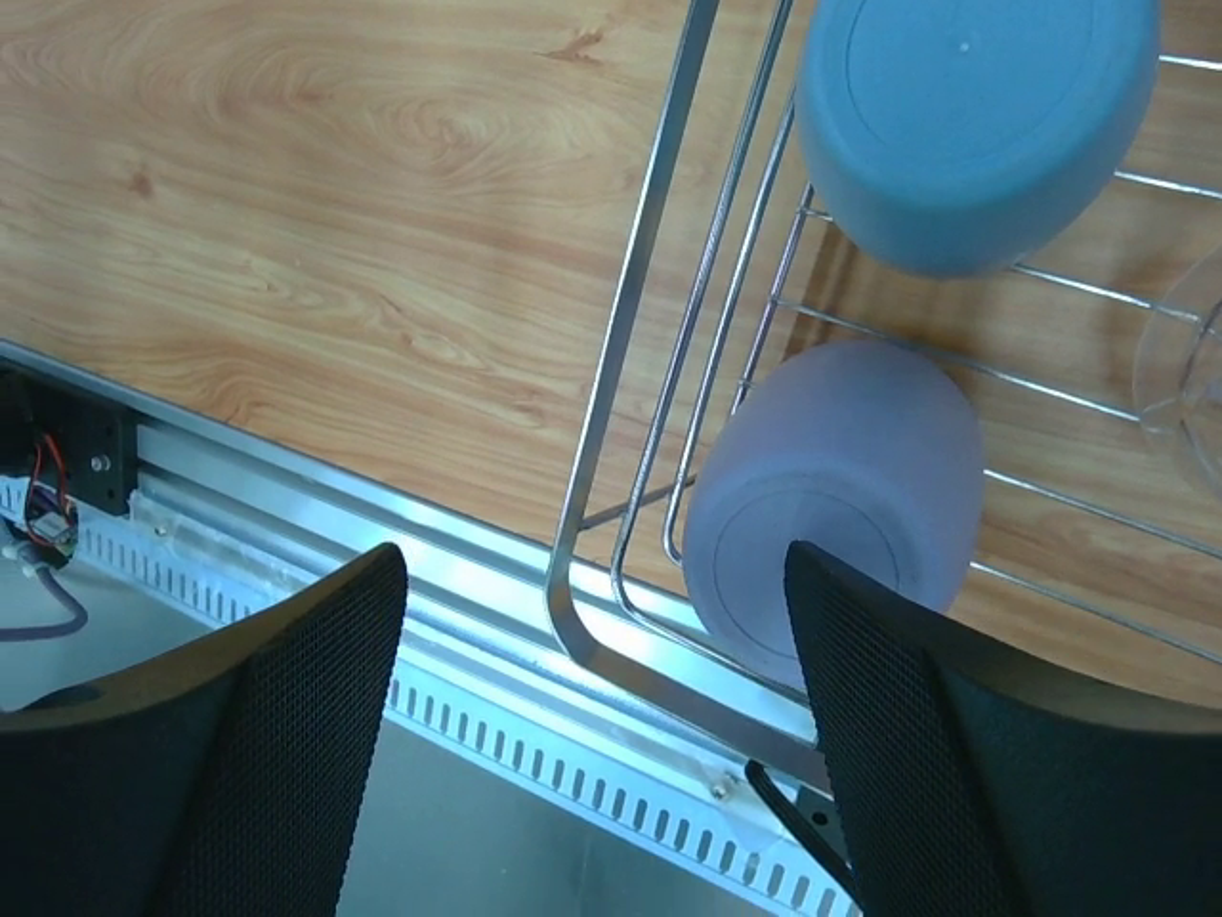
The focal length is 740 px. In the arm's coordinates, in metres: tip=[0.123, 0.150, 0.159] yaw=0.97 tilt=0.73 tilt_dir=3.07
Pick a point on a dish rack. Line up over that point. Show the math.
Dish rack: pixel (707, 702)
Going straight down, the gripper lands at: (762, 419)
Error right in the image ~ 0.011 m, after correcting for the viewing angle (in raw pixels, the point is left of the landing spot)
Error up in the image ~ -0.057 m
Image right, in the arm's axes = (cos(yaw), sin(yaw)) = (cos(0.97), sin(0.97)) = (0.565, 0.825)
Image up, in the arm's axes = (-sin(yaw), cos(yaw)) = (-0.825, 0.565)
Move = error right * image right + error up * image up = 0.011 * (0.565, 0.825) + (-0.057) * (-0.825, 0.565) = (0.053, -0.023) m
Goal = tip + move = (0.123, 0.150) + (0.053, -0.023) = (0.176, 0.127) m
Distance to move = sqrt(0.053**2 + (-0.023)**2) = 0.058 m
Lined up to begin with (within 0.02 m)? 0.058 >= 0.02, so no
